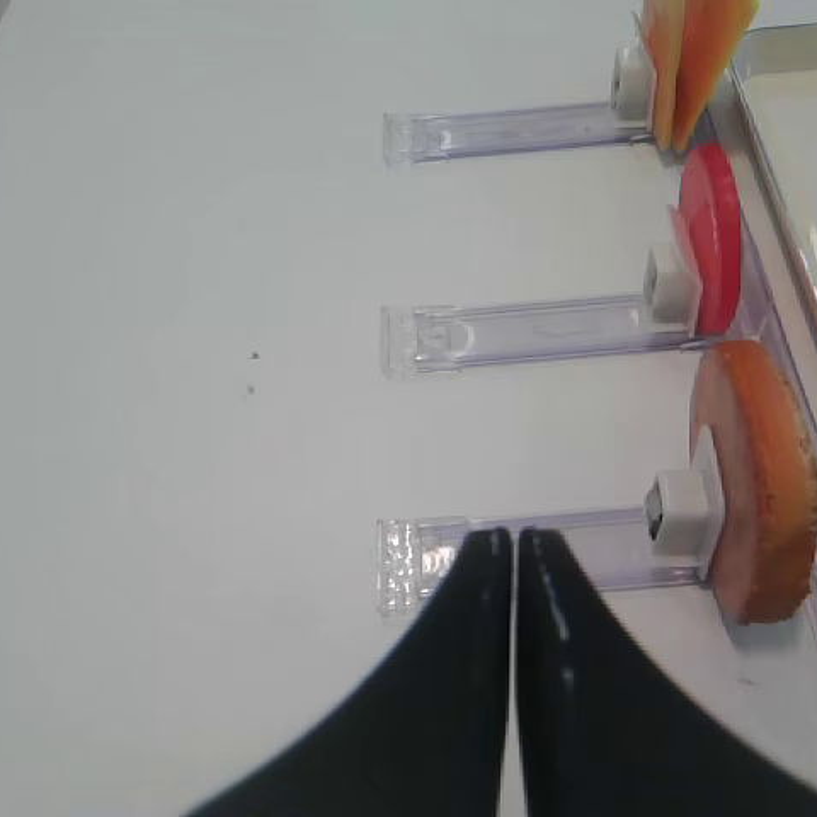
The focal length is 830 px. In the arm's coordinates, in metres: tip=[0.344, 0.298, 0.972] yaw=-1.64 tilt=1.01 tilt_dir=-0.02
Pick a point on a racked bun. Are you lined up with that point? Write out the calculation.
Racked bun: pixel (759, 480)
Going straight down, the gripper lands at: (561, 808)
Offset right in the picture ~ 0.067 m
Offset up in the picture ~ 0.073 m
Picture right, in the arm's axes = (cos(yaw), sin(yaw)) = (cos(-1.64), sin(-1.64)) = (-0.069, -0.998)
Picture up, in the arm's axes = (-sin(yaw), cos(yaw)) = (0.998, -0.069)
Move = offset right * picture right + offset up * picture up = 0.067 * (-0.069, -0.998) + 0.073 * (0.998, -0.069) = (0.068, -0.072) m
Target = tip + move = (0.344, 0.298) + (0.068, -0.072) = (0.412, 0.226) m
Length of the move = sqrt(0.068**2 + (-0.072)**2) = 0.099 m
Lined up (within 0.02 m)? 0.099 >= 0.02, so no
